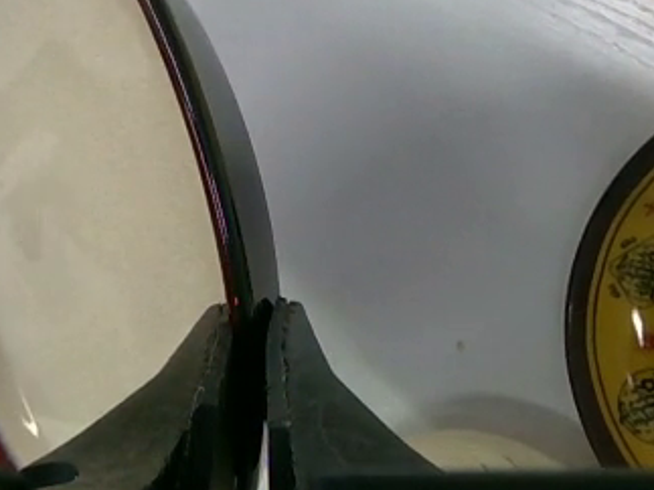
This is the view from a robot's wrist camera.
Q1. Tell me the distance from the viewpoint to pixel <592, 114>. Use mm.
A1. 257mm

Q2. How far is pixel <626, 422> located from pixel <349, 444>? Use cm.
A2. 19.0cm

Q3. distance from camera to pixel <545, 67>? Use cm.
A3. 26.7cm

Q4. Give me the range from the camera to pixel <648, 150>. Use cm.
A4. 23.1cm

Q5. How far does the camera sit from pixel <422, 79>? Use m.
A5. 0.299m

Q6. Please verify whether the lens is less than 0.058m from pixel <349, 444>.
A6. No

